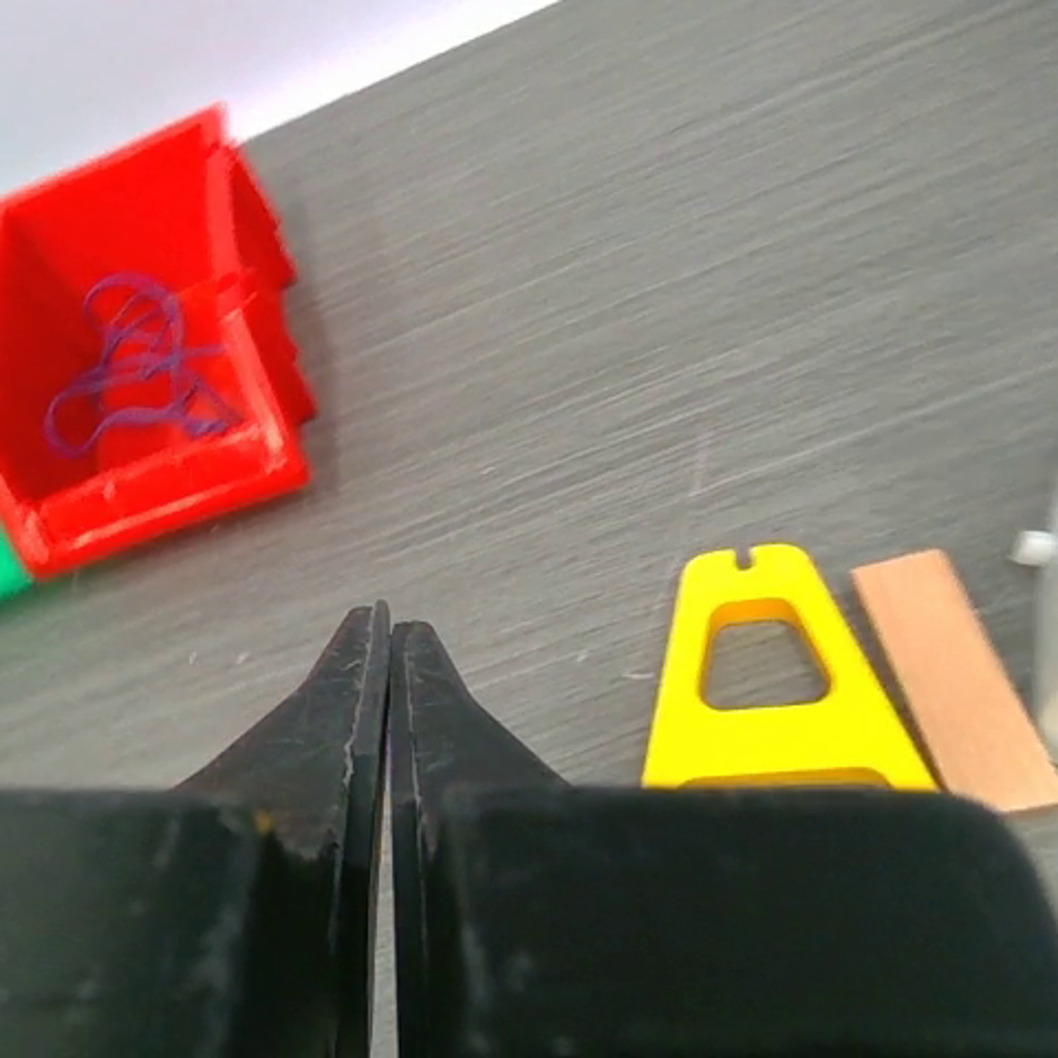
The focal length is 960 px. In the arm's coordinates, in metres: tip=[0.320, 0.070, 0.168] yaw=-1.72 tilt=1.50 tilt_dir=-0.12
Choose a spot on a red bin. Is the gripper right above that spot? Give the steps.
Red bin: at (137, 236)
Spot straight below the gripper: (594, 891)
Gap right in the image ≈ -0.170 m
Gap up in the image ≈ 0.300 m
Image right, in the arm's axes = (cos(yaw), sin(yaw)) = (cos(-1.72), sin(-1.72)) = (-0.149, -0.989)
Image up, in the arm's axes = (-sin(yaw), cos(yaw)) = (0.989, -0.149)
Move = gap right × image right + gap up × image up = -0.170 × (-0.149, -0.989) + 0.300 × (0.989, -0.149) = (0.322, 0.123) m
New position = tip + move = (0.320, 0.070) + (0.322, 0.123) = (0.642, 0.193) m
Distance to move = √(0.322² + 0.123²) = 0.345 m
Lined up (within 0.02 m)? 0.345 ≥ 0.02, so no
